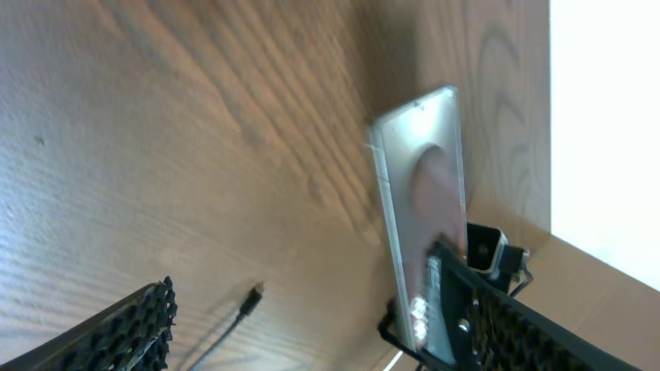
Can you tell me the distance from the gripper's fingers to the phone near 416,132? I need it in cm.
11.8
